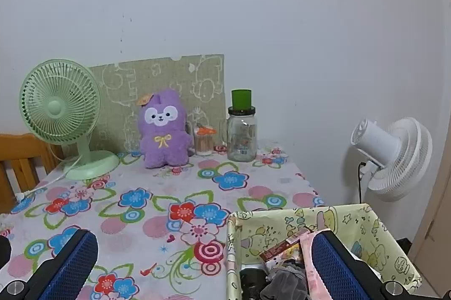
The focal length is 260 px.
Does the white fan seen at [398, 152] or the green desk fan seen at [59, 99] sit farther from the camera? The white fan is more distant.
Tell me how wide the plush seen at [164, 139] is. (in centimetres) It's about 13.0 cm across.
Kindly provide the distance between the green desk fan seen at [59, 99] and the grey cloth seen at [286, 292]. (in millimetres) I get 577 mm.
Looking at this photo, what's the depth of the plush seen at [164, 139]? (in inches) Somewhere near 26.6 in.
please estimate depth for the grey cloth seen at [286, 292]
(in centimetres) 23.0 cm, roughly.
